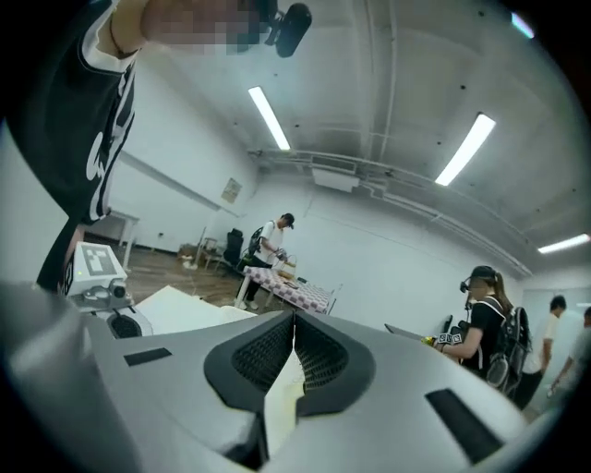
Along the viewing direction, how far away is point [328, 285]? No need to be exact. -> around 9ft
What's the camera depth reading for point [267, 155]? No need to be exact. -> around 10ft
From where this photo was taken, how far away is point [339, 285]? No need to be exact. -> around 9ft
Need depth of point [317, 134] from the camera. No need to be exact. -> around 7ft
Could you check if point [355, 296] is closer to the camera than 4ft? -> no
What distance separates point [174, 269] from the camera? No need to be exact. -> around 6ft
